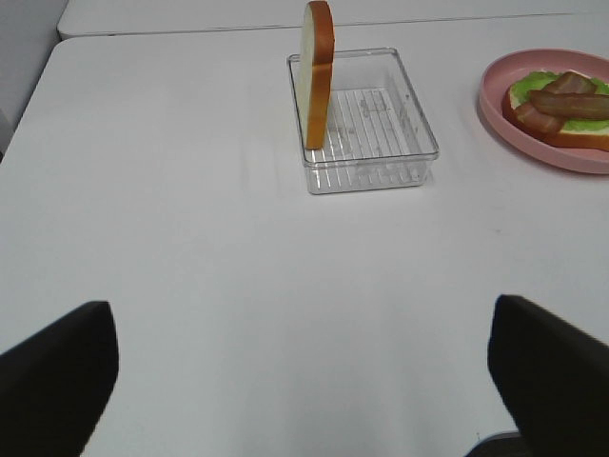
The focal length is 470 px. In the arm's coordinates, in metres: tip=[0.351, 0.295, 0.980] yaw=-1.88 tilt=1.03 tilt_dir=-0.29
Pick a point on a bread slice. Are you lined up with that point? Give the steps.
Bread slice: pixel (314, 83)
Where the gripper would land, going straight down: below the image
Error right in the image: about 0.011 m
Error up in the image: about 0.333 m
Image right, in the arm's axes = (cos(yaw), sin(yaw)) = (cos(-1.88), sin(-1.88)) = (-0.304, -0.953)
Image up, in the arm's axes = (-sin(yaw), cos(yaw)) = (0.953, -0.304)
Move = error right * image right + error up * image up = 0.011 * (-0.304, -0.953) + 0.333 * (0.953, -0.304) = (0.314, -0.112) m
Goal = tip + move = (0.351, 0.295) + (0.314, -0.112) = (0.665, 0.183) m
Distance to move = sqrt(0.314^2 + (-0.112)^2) = 0.333 m
Lined up (within 0.02 m)? 0.333 >= 0.02, so no
